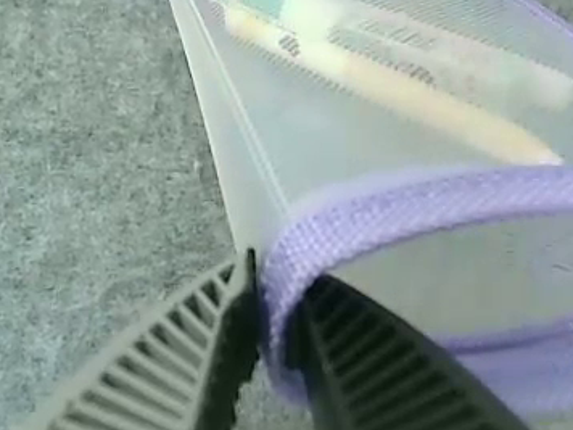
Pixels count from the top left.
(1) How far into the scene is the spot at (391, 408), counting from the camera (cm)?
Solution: around 9.6 cm
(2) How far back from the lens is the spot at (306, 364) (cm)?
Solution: around 11.8 cm
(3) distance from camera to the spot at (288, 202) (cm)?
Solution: around 13.2 cm
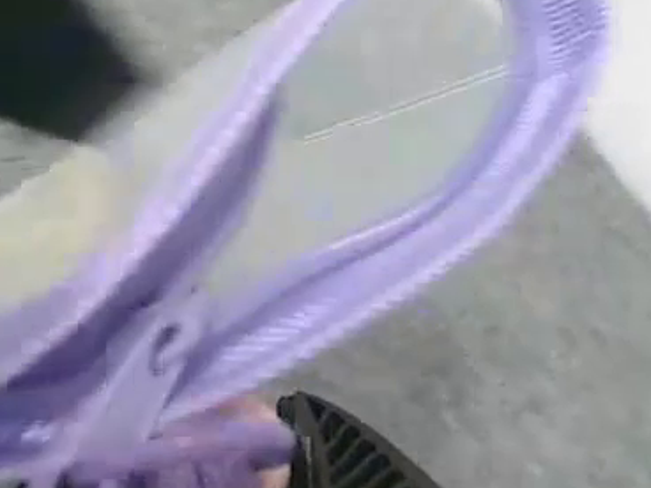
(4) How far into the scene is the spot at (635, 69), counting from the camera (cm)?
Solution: around 43.5 cm
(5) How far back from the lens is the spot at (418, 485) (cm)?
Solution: around 10.2 cm
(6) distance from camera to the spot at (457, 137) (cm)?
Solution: around 40.8 cm
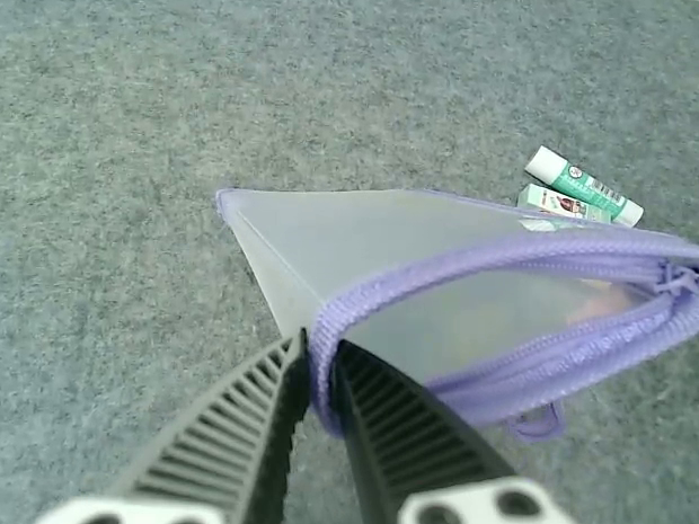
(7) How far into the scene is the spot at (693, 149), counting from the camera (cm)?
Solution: around 40.3 cm
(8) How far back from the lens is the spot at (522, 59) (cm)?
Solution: around 40.9 cm
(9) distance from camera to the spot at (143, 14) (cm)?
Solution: around 36.0 cm
